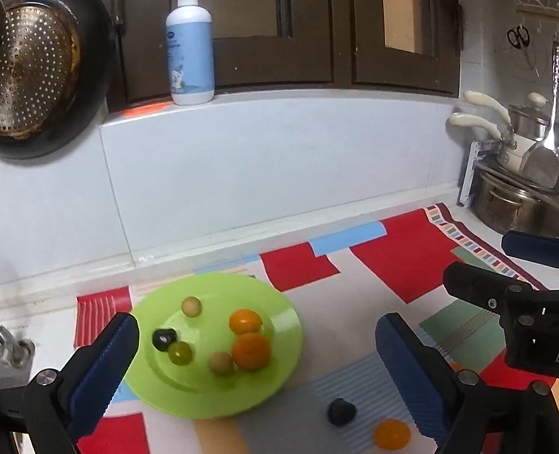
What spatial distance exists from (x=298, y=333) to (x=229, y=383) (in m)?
0.096

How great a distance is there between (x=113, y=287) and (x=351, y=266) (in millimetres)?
362

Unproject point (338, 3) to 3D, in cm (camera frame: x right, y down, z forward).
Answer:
(10.8, -37.9, 39.6)

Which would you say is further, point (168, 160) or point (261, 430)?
point (168, 160)

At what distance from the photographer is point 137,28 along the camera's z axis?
306 mm

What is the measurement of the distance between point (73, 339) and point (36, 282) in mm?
126

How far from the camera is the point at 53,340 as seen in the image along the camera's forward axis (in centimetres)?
30.3

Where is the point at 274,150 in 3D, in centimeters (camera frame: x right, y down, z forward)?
(-0.6, -10.7, 41.1)

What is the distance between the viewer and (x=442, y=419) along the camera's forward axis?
58 millimetres

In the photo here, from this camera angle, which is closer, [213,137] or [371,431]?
[371,431]

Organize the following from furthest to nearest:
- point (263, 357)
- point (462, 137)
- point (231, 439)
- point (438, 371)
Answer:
1. point (462, 137)
2. point (263, 357)
3. point (231, 439)
4. point (438, 371)

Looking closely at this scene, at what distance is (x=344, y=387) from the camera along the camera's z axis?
0.275 meters

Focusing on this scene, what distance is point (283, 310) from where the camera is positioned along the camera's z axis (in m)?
0.355

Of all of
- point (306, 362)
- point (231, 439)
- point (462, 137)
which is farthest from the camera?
point (462, 137)

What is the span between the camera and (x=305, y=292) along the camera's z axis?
408mm

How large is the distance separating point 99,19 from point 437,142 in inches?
24.29

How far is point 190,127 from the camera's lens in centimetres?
34.7

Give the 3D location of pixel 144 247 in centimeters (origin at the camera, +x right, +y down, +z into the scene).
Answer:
(-19.2, 2.9, 39.4)

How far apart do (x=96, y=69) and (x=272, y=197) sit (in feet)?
0.989

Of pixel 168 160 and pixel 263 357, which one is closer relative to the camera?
pixel 263 357

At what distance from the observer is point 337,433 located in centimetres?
22.9

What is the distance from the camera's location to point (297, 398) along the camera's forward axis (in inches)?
10.48

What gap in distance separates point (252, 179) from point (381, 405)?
1.086 feet
